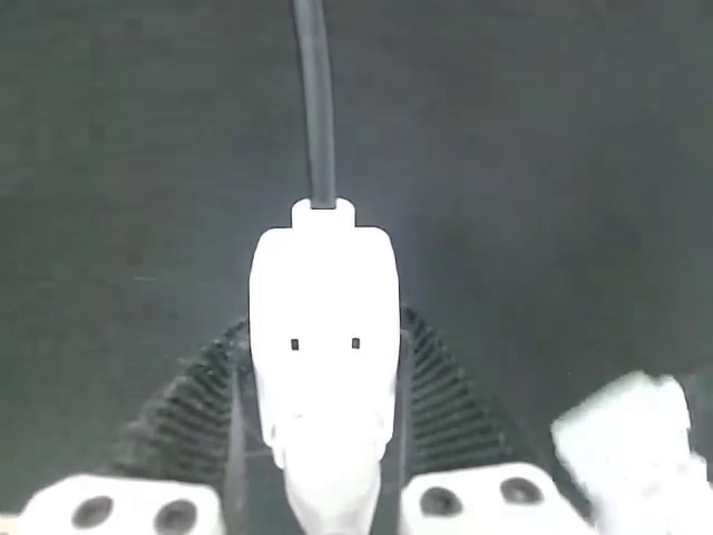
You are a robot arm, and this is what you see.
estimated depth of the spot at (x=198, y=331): 0.186 m
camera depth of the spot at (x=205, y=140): 0.168 m
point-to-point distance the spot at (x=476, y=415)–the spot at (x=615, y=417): 0.156 m
